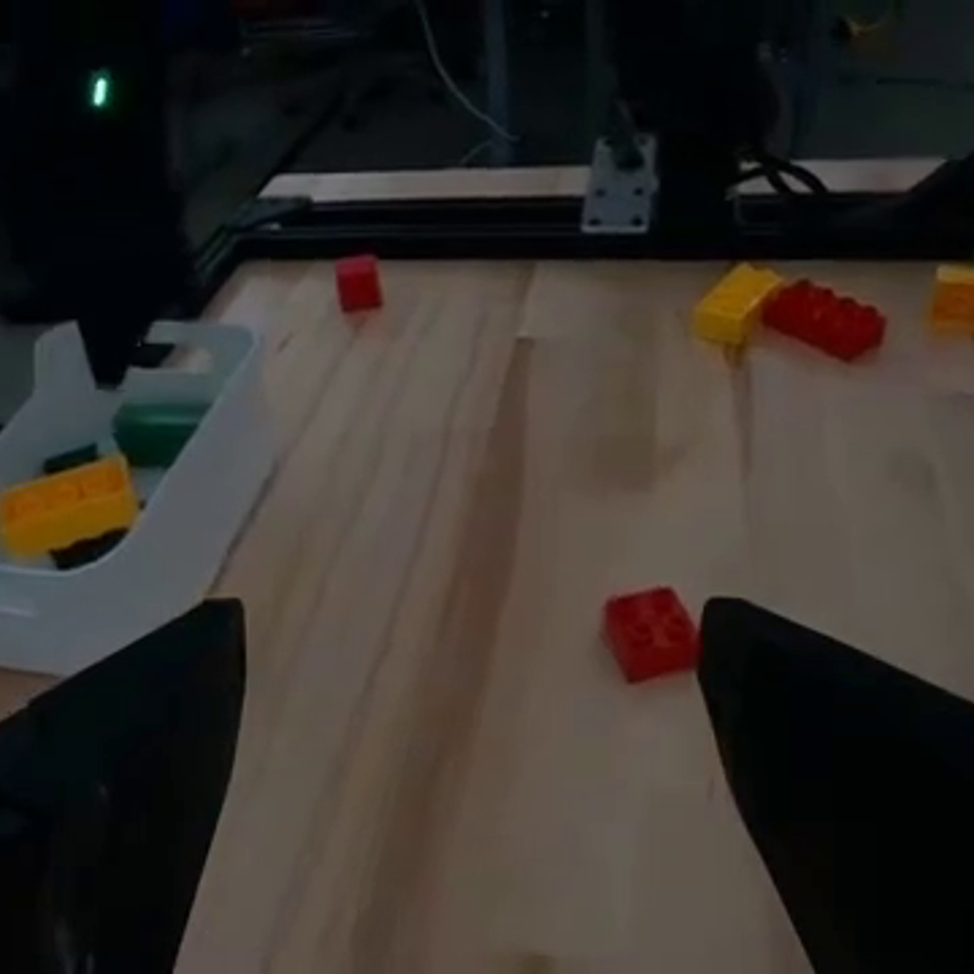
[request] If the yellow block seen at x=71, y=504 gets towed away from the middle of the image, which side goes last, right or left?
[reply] right
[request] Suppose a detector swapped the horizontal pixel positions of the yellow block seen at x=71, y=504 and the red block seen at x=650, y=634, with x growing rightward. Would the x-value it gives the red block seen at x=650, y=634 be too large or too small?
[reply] too small
